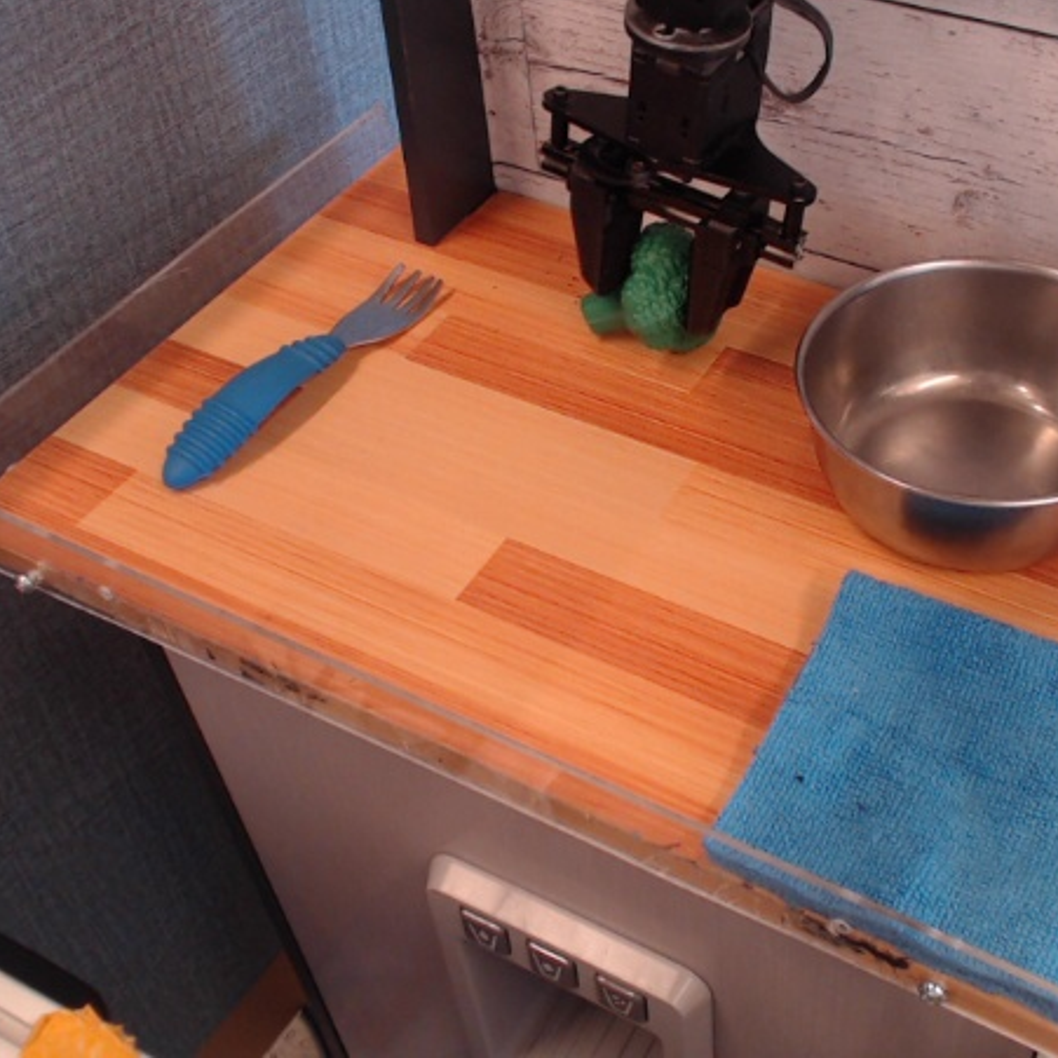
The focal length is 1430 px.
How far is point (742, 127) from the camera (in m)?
0.487
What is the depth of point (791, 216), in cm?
47.0
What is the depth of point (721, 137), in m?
0.473
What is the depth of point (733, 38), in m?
0.440
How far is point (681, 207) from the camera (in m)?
0.488
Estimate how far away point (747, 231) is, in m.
0.474
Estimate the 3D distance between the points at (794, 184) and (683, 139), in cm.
3.9
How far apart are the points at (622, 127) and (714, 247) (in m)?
0.051
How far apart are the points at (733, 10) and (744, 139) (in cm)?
5.4
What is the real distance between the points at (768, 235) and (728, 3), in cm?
7.8
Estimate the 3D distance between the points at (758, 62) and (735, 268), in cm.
6.8
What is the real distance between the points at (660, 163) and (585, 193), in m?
0.036
